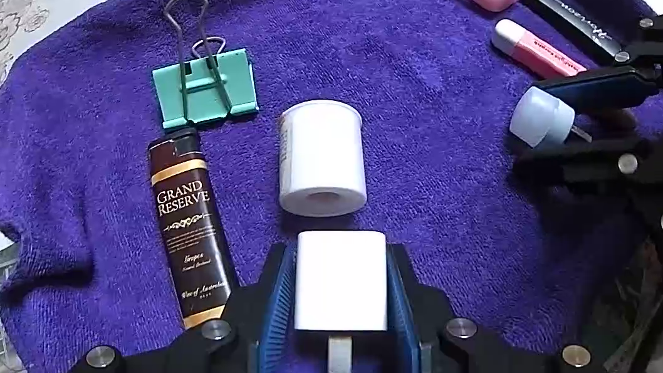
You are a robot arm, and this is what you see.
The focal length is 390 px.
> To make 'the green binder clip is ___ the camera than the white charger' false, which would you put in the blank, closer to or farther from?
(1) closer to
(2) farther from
(1)
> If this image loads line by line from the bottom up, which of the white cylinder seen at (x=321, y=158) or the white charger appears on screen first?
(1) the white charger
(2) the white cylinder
(1)
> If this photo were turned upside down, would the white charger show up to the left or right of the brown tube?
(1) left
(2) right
(1)
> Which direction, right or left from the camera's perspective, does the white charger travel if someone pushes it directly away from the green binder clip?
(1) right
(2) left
(1)
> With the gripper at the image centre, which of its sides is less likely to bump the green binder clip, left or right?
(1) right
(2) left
(1)
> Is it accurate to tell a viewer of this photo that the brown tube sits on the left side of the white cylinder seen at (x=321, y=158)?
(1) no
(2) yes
(2)
